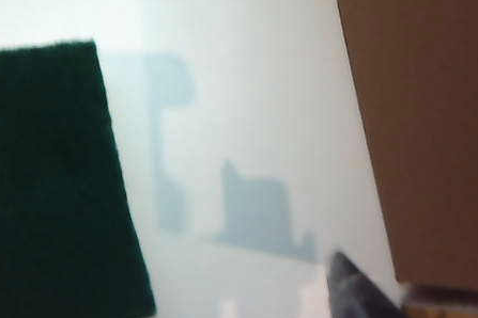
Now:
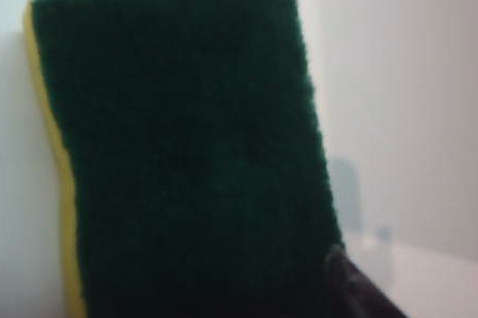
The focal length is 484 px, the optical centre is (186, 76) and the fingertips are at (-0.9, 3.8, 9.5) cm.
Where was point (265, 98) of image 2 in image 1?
[75, 128]
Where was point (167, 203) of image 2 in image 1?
out of view
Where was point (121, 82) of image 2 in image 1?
out of view
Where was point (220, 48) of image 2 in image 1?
[38, 94]
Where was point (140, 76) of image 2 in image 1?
out of view
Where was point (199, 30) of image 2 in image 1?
[21, 82]
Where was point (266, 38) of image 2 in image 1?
[75, 86]
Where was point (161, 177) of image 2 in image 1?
out of view
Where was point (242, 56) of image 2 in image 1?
[56, 99]
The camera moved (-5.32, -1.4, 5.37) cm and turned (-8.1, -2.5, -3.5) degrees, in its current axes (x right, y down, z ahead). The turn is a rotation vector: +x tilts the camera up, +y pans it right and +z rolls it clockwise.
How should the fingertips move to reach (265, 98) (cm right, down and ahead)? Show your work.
In image 1: (75, 128)
Lens distortion: small
Corrected for the turn = (75, 128) rotated by (8.1, 2.5, 3.5) degrees = (97, 53)
Parallax in x = 97 - 265 = -168 px
Pixels from centre = 97 - 186 = -89 px
Depth = (focal length * move right - pixels from centre * move ahead) / parallax = (484 * (-5.32) - (-89) * 5.37) / (-168) = (-2574.88 - (-477.93)) / (-168) = -2096.95 / (-168) = 12.5 cm
Right of the camera = (x - centre x) * depth / focal length = (265 - 186) * 12.5 / 484 = 2.0 cm
Down from the camera = (y - centre y) * depth / focal length = (98 - 76) * 12.5 / 484 = 0.6 cm
From the fingertips = (right, down, depth) - fingertips = (2.0, 0.6, 12.5) - (-0.9, 3.8, 9.5) = (2.9, -3.2, 3.0) cm
If I closed now, would that point be between the fingertips? no
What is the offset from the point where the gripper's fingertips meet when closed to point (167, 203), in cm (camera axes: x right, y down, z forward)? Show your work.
In image 1: out of view, so can't triangulate
Depth by eye: about 11.2 cm
Right of the camera = (x - centre x) * depth / focal length = (167 - 186) * 11.2 / 484 = -0.4 cm
Down from the camera = (y - centre y) * depth / focal length = (203 - 76) * 11.2 / 484 = 2.9 cm
From the fingertips = (right, down, depth) - fingertips = (-0.4, 2.9, 11.2) - (-0.9, 3.8, 9.5) = (0.5, -0.9, 1.7) cm
If I closed now, would that point be between the fingertips? no
